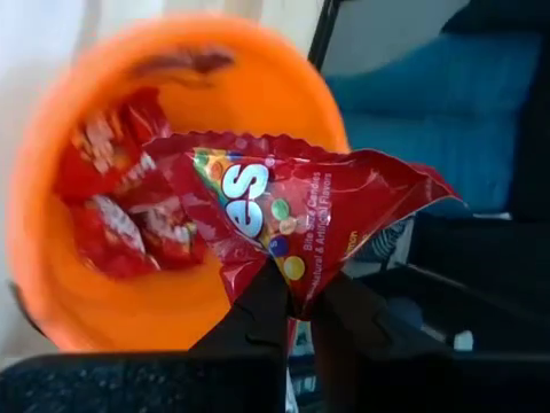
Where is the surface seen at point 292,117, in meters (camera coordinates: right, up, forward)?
(0.010, 0.049, 0.208)

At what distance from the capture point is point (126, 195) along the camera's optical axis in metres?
0.224

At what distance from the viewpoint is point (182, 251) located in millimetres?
240

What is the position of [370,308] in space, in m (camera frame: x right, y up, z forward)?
(0.019, -0.020, 0.074)

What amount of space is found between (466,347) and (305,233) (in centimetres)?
143.9

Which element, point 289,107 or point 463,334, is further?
point 463,334

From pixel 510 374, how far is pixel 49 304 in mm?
137

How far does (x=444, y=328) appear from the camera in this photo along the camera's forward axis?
137.2cm

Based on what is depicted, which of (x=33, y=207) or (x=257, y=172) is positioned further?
(x=33, y=207)

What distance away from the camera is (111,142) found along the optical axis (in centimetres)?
20.8

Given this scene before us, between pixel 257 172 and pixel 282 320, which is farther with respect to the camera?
pixel 257 172

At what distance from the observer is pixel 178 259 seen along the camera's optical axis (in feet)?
0.786

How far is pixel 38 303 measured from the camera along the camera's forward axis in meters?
0.121

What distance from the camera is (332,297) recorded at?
0.079 m

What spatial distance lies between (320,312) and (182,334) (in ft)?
0.438

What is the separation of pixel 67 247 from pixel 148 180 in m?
0.060

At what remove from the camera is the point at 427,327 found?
1432 mm

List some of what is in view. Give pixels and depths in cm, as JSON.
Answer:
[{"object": "round orange plastic cup", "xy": [44, 275], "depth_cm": 12.5}, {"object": "shiny red wrapped candy packet", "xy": [295, 212], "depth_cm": 8.8}]
